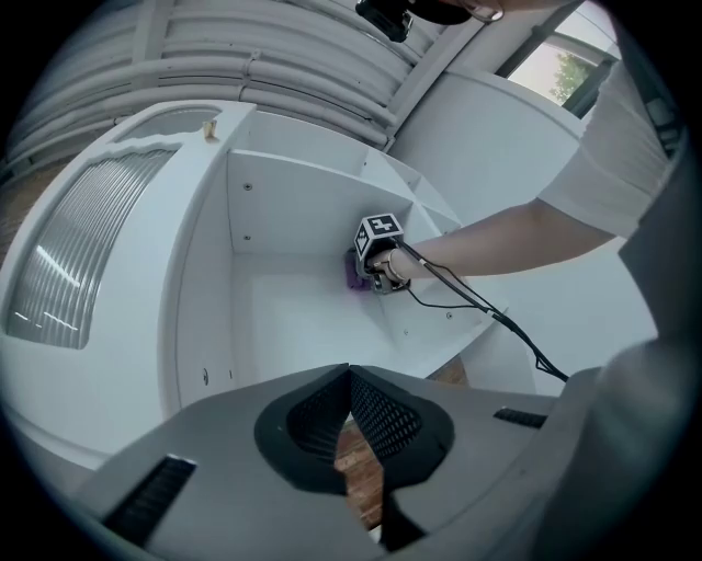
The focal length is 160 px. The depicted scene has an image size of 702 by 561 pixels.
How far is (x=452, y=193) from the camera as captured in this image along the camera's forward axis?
2.661 feet

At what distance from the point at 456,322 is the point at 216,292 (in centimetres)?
43.5

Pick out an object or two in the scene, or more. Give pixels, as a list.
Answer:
- cloth [355, 274]

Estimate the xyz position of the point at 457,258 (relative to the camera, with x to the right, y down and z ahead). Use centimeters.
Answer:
(15.3, -3.3, 21.2)

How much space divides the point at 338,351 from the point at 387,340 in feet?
0.487

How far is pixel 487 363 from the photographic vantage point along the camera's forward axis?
0.453m

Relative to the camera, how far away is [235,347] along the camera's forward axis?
267mm

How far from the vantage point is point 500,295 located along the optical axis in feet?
1.391

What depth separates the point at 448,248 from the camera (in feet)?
0.729

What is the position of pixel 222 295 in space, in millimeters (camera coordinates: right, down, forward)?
(-220, 25, 242)

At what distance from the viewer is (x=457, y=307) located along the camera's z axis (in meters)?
0.299

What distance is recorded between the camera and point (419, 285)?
0.377m

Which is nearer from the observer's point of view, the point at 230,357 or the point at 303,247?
the point at 230,357

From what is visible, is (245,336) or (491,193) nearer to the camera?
(245,336)

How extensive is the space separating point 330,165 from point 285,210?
13.80 inches

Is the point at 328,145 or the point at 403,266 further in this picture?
the point at 328,145

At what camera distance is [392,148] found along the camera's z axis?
3.773 ft

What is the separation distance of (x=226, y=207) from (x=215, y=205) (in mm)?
72
